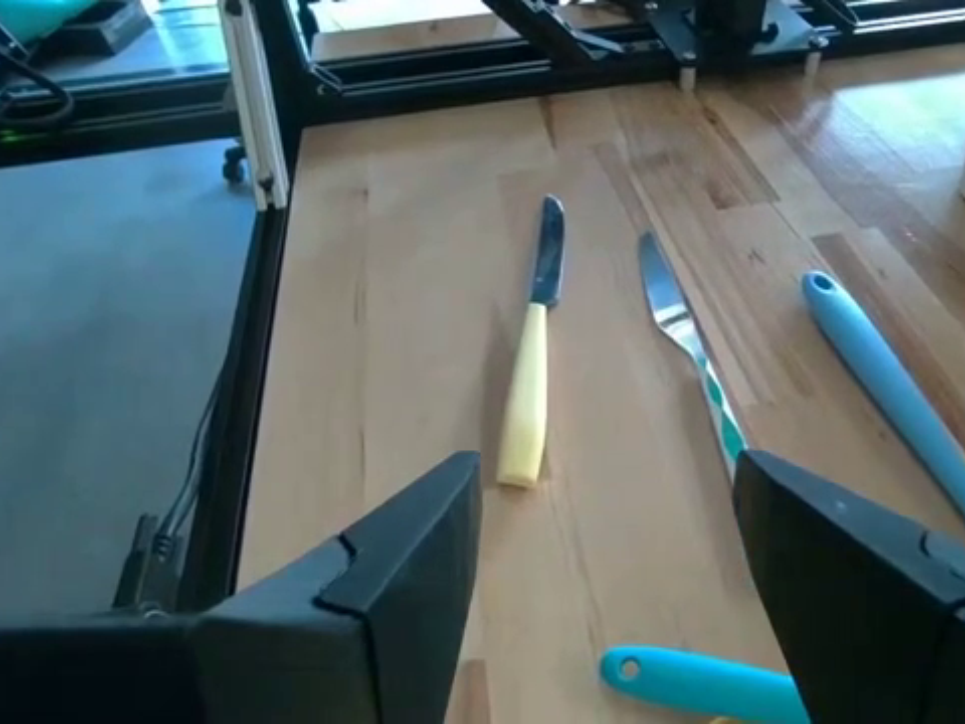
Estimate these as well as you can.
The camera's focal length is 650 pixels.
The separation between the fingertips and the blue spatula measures 9.3 inches.
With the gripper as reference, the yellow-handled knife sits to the left.
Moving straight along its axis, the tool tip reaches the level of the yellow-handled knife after 8.0 inches.
